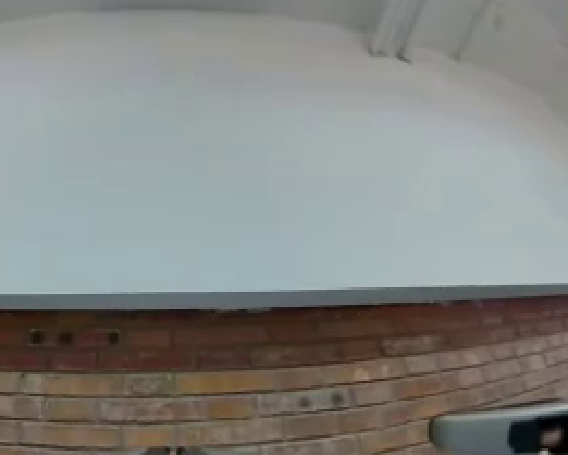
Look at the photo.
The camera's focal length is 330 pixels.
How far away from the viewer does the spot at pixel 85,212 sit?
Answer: 68 cm.
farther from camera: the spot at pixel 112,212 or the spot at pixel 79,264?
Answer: The spot at pixel 112,212.
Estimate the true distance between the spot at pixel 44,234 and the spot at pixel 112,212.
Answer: 17 cm.
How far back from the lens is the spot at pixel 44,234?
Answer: 61 cm.
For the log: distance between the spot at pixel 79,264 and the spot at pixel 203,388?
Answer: 40 cm.
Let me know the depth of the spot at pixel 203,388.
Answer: 66 cm.
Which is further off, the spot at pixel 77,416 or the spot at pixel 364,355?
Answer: The spot at pixel 364,355.
